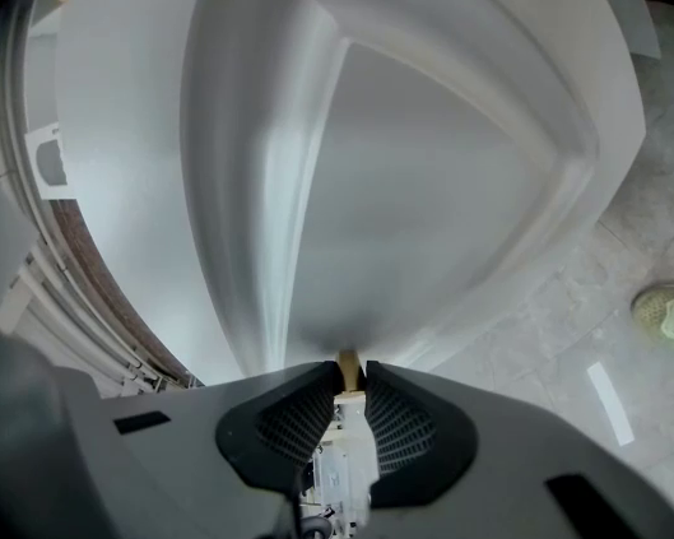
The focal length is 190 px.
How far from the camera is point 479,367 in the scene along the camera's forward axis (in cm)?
53.8

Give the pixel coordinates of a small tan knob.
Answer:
[349,367]

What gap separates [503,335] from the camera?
1.564ft

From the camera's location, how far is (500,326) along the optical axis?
1.635 ft

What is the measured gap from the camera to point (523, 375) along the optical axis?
39.5 cm

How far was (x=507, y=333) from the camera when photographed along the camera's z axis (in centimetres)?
46.6
